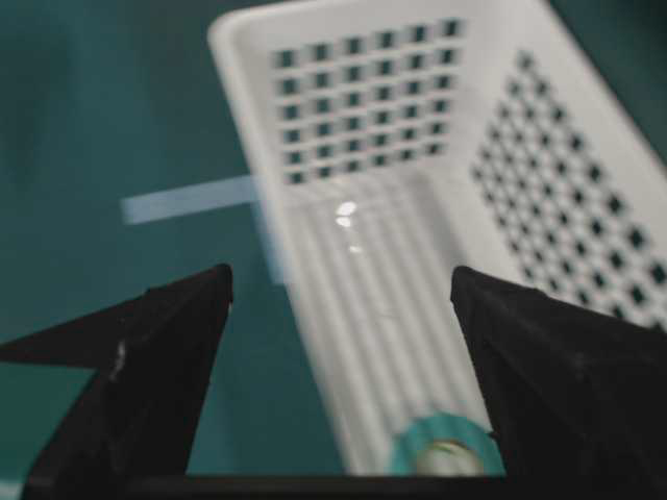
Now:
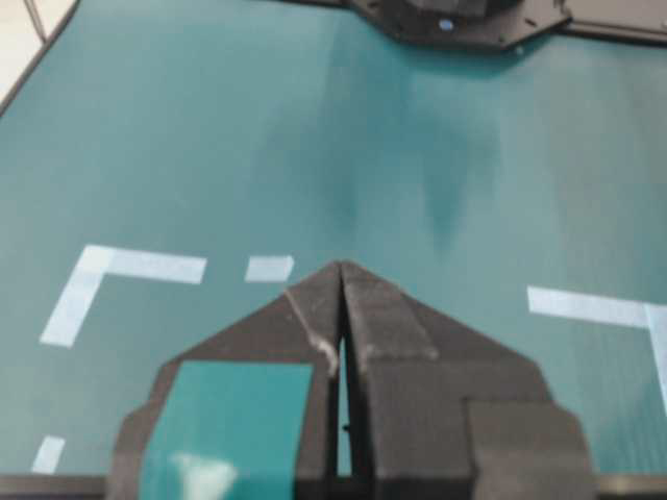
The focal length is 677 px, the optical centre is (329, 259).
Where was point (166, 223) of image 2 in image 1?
out of view
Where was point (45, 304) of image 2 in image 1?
out of view
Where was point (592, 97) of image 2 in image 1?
out of view
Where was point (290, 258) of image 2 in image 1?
out of view
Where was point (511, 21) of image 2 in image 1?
out of view
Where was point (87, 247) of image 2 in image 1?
out of view
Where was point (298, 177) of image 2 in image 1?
out of view
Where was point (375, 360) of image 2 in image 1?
on the gripper
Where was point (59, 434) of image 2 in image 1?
out of view
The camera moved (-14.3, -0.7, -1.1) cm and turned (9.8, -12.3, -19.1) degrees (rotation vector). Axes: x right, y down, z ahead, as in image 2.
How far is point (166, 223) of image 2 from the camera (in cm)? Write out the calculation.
In image 1: out of view, so can't triangulate
Depth by eye ≈ 42.6 cm
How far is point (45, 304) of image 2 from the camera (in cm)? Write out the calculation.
In image 1: out of view, so can't triangulate
Depth by eye ≈ 38.3 cm
